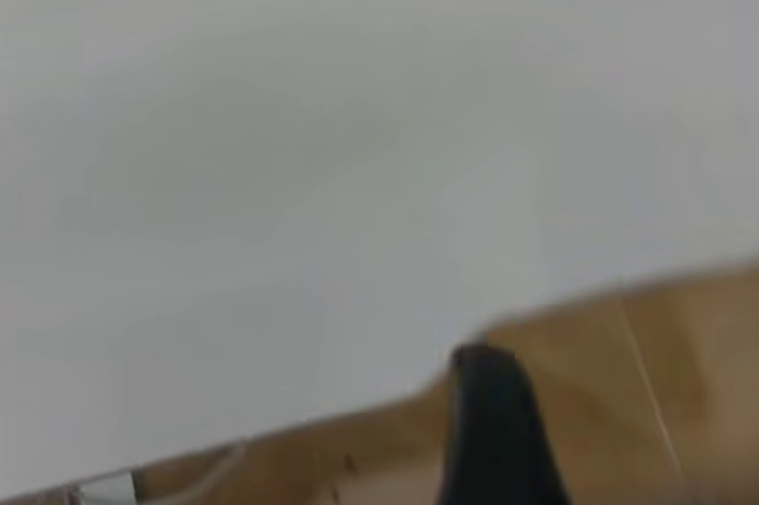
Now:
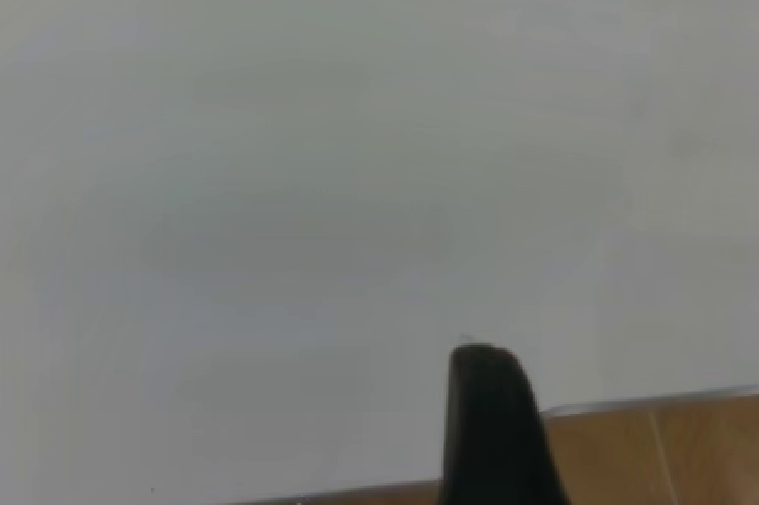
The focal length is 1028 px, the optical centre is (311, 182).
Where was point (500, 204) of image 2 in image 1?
[435, 111]
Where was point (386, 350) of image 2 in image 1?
[334, 276]
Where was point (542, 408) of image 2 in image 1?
[496, 313]
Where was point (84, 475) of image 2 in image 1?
[43, 440]
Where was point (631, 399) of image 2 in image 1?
[583, 294]
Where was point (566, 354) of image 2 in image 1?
[515, 256]
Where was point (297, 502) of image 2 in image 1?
[261, 438]
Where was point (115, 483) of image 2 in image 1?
[75, 444]
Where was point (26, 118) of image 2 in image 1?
out of view
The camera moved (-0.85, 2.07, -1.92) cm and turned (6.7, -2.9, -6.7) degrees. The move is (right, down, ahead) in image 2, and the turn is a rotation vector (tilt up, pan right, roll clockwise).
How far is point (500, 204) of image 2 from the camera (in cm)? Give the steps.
In image 1: (435, 111)
Lens distortion: small
With the camera's turn undone = (435, 111) rotated by (-6.7, 2.9, 6.7) degrees = (488, 249)
Shift in y = 249 − 204 = 45 px
Pixels from centre = 249 − 182 = 67 px
Depth = (focal length × move down − pixels from centre × move ahead) / shift = (1028 × 2.07 − 67 × (-1.92)) / 45 = (2127.96 − (-128.64)) / 45 = 2256.6 / 45 = 50.1 cm
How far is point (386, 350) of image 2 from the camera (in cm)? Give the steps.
In image 1: (334, 276)
Lens distortion: small
With the camera's turn undone = (334, 276) rotated by (-6.7, 2.9, 6.7) degrees = (368, 404)
Shift in y = 404 − 350 = 54 px
Pixels from centre = 404 − 182 = 222 px
Depth = (focal length × move down − pixels from centre × move ahead) / shift = (1028 × 2.07 − 222 × (-1.92)) / 54 = (2127.96 − (-426.24)) / 54 = 2554.2 / 54 = 47.3 cm
